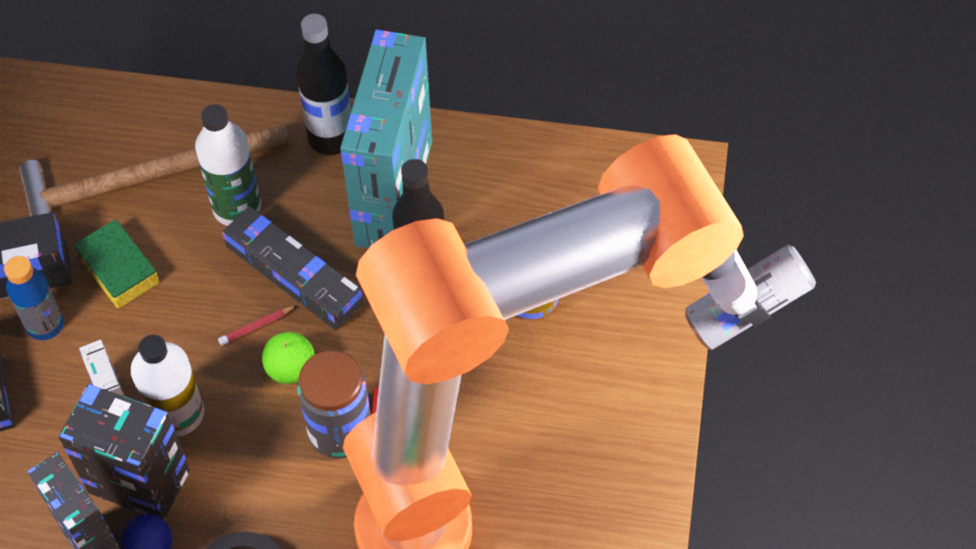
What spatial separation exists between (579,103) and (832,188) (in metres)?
0.464

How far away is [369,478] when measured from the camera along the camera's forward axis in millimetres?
1799

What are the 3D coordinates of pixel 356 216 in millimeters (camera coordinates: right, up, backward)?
(-158, 70, -2101)

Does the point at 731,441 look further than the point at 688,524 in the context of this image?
Yes

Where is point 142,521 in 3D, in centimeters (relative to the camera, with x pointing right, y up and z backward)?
(-38.1, -27.3, -192.7)

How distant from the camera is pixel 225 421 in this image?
6.718 feet

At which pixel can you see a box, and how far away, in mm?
(293,268), 2106 mm

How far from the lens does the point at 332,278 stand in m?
2.098

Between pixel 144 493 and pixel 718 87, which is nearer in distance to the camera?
pixel 144 493

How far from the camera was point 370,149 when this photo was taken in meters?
1.975

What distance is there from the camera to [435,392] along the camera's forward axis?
5.290 feet

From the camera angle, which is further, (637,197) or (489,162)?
(489,162)

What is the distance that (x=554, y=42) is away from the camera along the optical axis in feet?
10.311

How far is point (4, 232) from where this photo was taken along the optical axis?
209.0cm

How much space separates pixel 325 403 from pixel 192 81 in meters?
0.593

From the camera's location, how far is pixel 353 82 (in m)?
3.102

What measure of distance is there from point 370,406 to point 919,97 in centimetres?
143.6

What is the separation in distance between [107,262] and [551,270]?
0.757m
